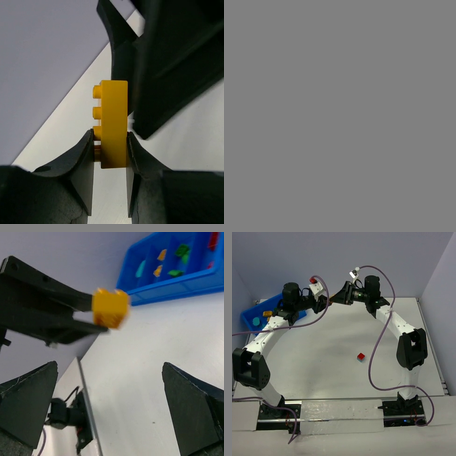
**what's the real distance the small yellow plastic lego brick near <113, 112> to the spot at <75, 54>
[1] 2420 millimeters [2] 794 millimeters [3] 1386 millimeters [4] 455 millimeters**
[4] 455 millimeters

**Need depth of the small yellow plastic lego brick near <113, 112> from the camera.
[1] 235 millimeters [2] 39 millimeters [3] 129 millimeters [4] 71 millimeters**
[3] 129 millimeters

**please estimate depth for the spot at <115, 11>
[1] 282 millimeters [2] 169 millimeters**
[2] 169 millimeters

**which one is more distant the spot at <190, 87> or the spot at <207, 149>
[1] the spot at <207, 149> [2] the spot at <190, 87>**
[1] the spot at <207, 149>

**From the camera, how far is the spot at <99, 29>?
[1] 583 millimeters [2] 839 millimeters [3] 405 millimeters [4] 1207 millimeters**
[1] 583 millimeters

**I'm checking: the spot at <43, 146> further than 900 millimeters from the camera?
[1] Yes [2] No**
[2] No

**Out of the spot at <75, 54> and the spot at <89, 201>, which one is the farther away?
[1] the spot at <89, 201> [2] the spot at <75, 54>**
[2] the spot at <75, 54>

